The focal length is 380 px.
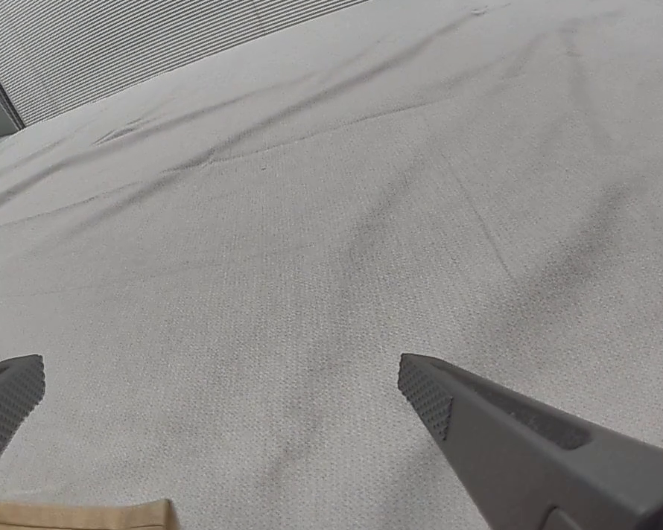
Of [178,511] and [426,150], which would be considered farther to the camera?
[426,150]

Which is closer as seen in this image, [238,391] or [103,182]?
[238,391]

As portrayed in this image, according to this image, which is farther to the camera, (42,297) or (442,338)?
(42,297)

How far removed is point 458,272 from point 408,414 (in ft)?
0.261

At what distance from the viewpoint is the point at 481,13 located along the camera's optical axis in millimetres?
500

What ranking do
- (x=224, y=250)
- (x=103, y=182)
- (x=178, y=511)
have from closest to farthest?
(x=178, y=511) → (x=224, y=250) → (x=103, y=182)

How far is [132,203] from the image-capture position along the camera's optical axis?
34.8 cm

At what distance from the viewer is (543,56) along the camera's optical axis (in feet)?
1.159

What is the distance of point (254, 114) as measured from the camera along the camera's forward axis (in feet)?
1.420

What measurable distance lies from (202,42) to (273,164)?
864 mm

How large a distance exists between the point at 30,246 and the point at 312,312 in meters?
0.333

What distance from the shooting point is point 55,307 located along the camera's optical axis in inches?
10.19

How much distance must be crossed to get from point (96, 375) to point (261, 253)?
0.130 meters

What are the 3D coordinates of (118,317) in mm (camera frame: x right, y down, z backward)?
(-140, 41, -239)

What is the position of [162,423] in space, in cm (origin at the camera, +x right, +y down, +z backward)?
(-7.9, 8.3, -18.0)

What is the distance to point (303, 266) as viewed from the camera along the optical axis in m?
0.239

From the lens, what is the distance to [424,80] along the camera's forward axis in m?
0.383

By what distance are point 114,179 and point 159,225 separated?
0.155m

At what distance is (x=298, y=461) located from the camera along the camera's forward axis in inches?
6.27

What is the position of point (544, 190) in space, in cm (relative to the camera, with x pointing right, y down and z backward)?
(13.3, -3.9, -23.2)

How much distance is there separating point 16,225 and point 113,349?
1.031 feet

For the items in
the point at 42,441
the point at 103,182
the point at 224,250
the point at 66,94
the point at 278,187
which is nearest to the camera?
the point at 42,441

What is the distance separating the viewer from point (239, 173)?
0.338m
